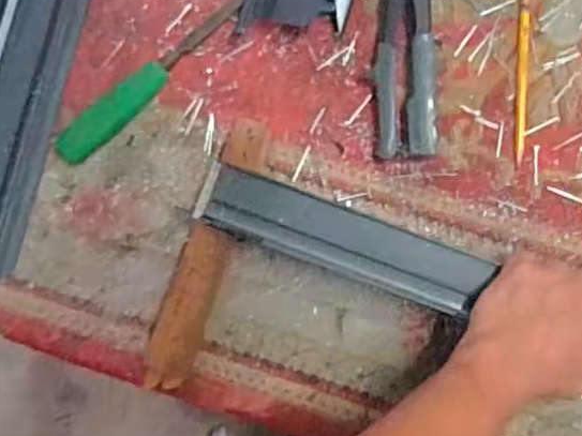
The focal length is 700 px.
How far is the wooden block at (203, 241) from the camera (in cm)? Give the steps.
Edge pixels: (253, 121), (157, 390)
Real span ≈ 23.0 cm
Span in pixels = √((253 - 157)² + (390 - 121)²) = 286 px
Distance from the camera = focal length · real span / span in pixels = 700 · 23.0 / 286 = 56.3 cm
